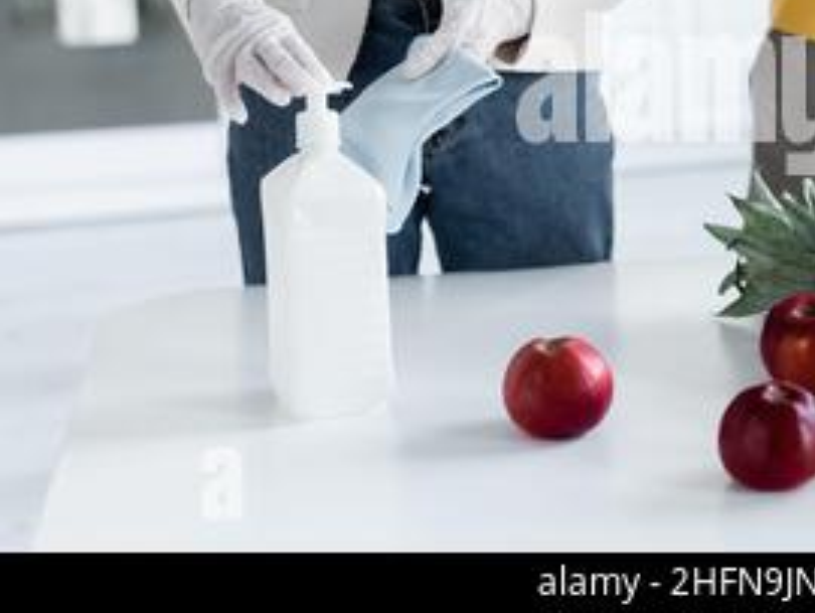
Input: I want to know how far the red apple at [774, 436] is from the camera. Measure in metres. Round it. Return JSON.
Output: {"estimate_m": 2.0}
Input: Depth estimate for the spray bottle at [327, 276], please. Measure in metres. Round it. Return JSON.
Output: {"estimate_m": 2.1}
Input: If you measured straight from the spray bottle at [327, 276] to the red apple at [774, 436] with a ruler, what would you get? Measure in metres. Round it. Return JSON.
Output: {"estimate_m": 0.4}
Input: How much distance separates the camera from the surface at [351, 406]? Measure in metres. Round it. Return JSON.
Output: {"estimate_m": 2.1}
